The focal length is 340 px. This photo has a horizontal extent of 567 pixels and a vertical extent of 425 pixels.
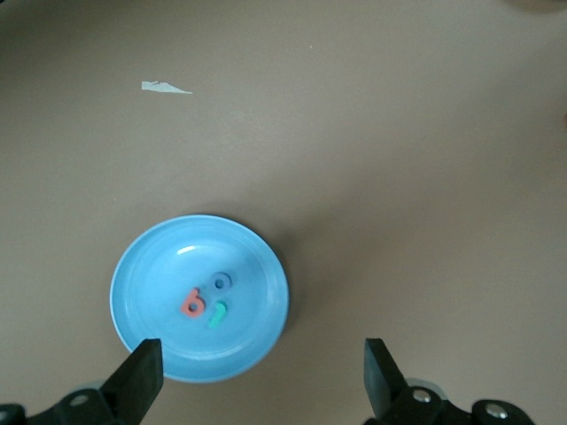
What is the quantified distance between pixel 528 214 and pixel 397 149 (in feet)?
0.659

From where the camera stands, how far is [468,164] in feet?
1.399

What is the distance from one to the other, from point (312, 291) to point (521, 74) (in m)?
0.372

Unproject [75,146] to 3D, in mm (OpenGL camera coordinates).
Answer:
(-232, 77, -375)

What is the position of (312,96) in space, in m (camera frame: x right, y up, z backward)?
(0.030, 0.138, -0.396)

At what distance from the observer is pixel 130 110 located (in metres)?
0.377

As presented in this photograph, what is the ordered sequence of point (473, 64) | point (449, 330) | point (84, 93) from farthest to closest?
point (449, 330), point (473, 64), point (84, 93)

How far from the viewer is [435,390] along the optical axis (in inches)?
18.15

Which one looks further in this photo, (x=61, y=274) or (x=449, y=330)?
(x=449, y=330)

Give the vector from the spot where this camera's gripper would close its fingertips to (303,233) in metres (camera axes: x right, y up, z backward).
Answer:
(0.031, 0.042, -0.250)

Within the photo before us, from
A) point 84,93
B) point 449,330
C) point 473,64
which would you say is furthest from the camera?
point 449,330

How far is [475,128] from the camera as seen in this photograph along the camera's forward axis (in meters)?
0.422

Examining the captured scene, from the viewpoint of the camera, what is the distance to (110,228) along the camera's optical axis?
1.279 ft

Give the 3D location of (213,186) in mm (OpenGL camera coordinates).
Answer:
(-83, 35, -396)

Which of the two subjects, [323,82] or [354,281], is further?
[354,281]

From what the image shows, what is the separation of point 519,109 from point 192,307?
1.542ft

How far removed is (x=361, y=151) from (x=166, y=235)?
246 mm

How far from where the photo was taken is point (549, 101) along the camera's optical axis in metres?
0.429

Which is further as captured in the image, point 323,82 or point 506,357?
point 506,357

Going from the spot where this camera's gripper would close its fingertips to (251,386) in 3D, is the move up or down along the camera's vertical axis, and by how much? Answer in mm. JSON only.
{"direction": "down", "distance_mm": 153}

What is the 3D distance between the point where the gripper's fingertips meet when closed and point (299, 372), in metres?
0.306

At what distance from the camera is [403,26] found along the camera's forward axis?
39.7 centimetres

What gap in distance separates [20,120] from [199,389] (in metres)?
0.369

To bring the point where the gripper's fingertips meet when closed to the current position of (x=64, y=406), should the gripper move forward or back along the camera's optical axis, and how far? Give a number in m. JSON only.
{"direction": "back", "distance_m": 0.064}

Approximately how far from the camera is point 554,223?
45.0 centimetres

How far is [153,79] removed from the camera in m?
0.376

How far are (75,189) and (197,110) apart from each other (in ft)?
0.532
